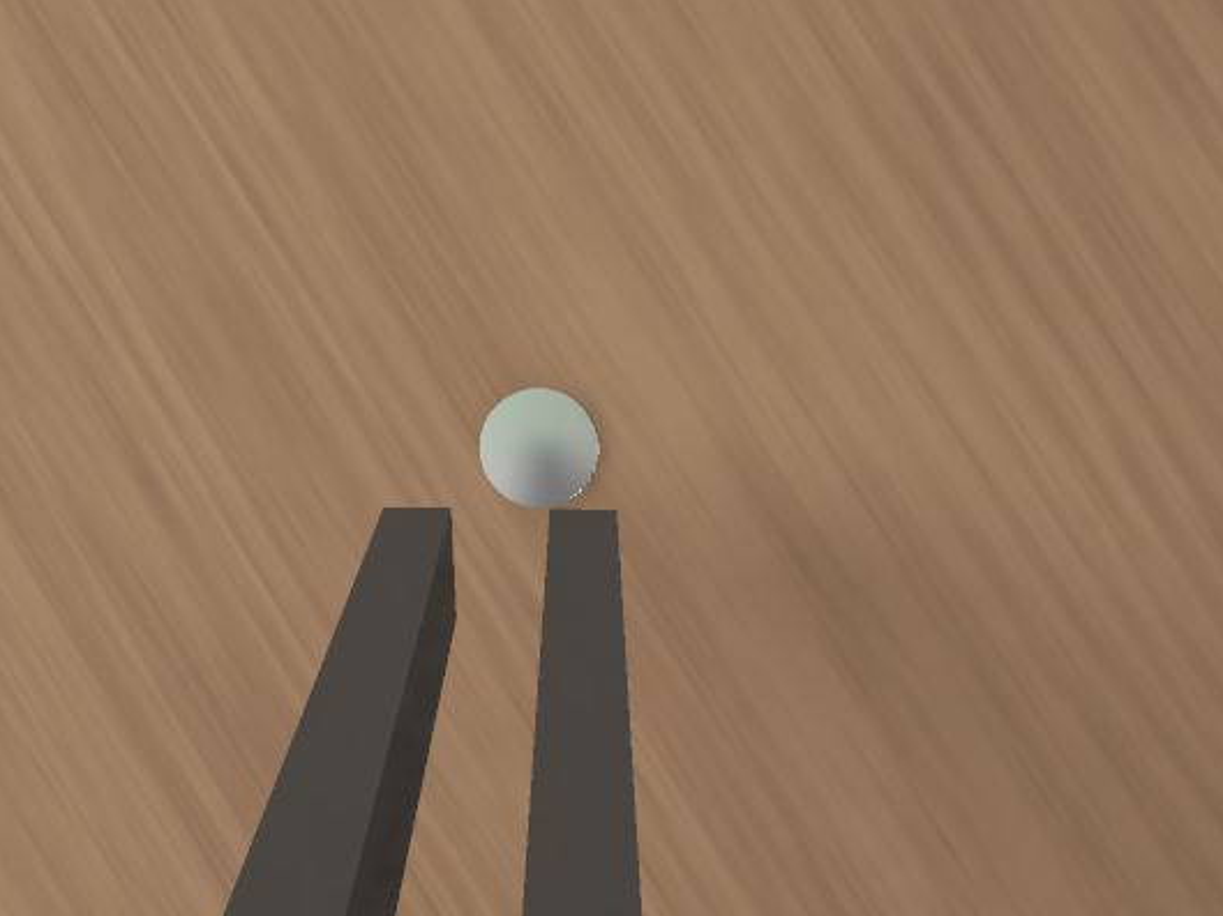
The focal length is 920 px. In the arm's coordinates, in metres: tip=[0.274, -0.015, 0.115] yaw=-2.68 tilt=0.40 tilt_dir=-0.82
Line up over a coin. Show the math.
Coin: pixel (538, 448)
Going straight down, the gripper lands at: (555, 506)
Gap right in the picture ~ -0.002 m
Gap up in the picture ~ 0.011 m
Picture right, in the arm's axes = (cos(yaw), sin(yaw)) = (cos(-2.68), sin(-2.68)) = (-0.895, -0.445)
Picture up, in the arm's axes = (-sin(yaw), cos(yaw)) = (0.445, -0.895)
Move = gap right * picture right + gap up * picture up = -0.002 * (-0.895, -0.445) + 0.011 * (0.445, -0.895) = (0.007, -0.009) m
Goal = tip + move = (0.274, -0.015) + (0.007, -0.009) = (0.281, -0.024) m
Length of the move = sqrt(0.007**2 + (-0.009)**2) = 0.011 m
Lined up before the move (within 0.02 m)? 0.011 < 0.02, so yes
